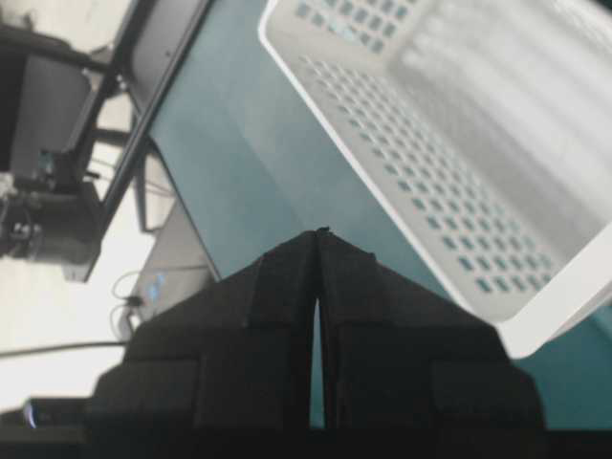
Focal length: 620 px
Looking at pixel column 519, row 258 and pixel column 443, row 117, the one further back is pixel column 443, row 117.
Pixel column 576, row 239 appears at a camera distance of 36.9 centimeters.
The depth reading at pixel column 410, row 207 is 31.5 centimeters.
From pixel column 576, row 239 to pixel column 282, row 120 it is 28.1 centimeters.
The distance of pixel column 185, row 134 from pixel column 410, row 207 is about 40.6 centimeters.
